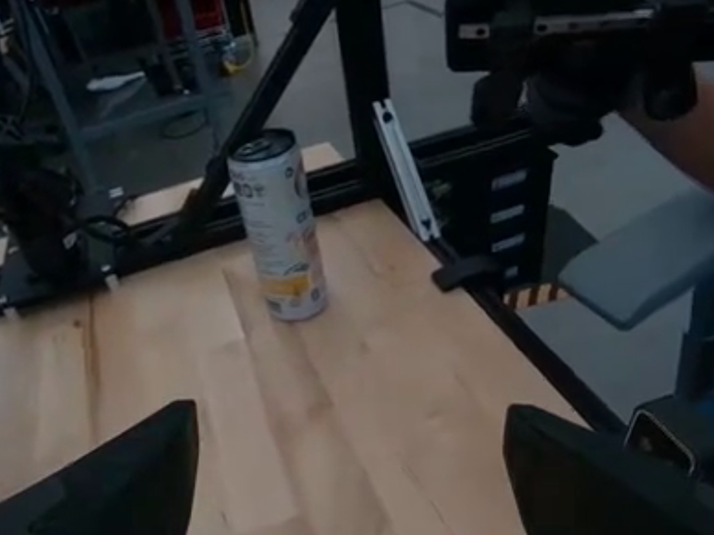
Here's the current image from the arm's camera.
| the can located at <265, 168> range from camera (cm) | 43.8 |
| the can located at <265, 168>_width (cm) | 5.5 |
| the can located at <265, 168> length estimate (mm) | 158 |
